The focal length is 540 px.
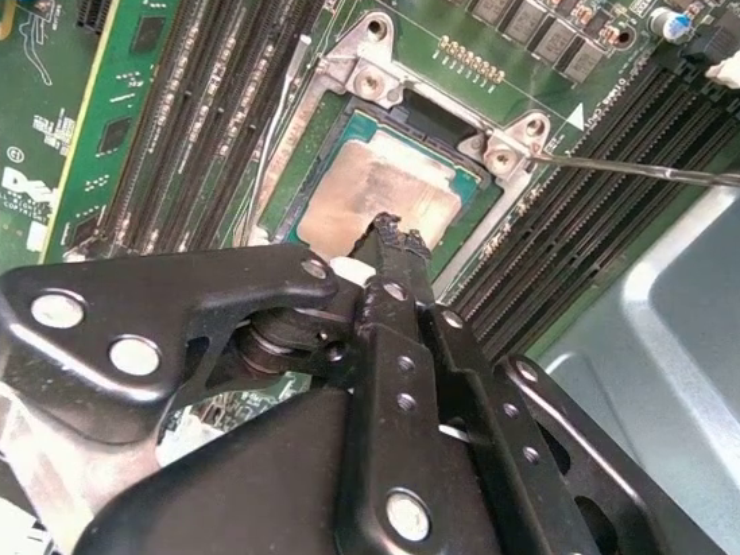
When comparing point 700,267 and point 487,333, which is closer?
point 700,267

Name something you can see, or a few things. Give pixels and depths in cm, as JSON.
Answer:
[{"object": "thin locking lever", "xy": [651, 171], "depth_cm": 12.3}, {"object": "cpu", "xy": [368, 189], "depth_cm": 16.8}]

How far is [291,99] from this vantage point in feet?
0.518

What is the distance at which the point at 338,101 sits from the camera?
159 millimetres

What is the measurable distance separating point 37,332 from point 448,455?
6.1cm

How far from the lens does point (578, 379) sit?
0.195 meters

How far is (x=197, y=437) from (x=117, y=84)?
0.528ft

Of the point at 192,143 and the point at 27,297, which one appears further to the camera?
the point at 192,143

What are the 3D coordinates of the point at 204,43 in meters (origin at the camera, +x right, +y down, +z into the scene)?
(-0.046, -0.065, 0.148)

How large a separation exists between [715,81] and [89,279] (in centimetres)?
16.2

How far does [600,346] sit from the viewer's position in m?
0.192

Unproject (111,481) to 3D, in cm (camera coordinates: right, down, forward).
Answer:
(-3.0, 2.3, 6.0)

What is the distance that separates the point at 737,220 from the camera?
0.558 feet

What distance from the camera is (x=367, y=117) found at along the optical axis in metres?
0.159

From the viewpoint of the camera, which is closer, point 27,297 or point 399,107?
point 27,297

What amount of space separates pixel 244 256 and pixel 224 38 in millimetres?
80

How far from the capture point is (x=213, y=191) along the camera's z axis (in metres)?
0.173

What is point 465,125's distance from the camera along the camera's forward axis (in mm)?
164
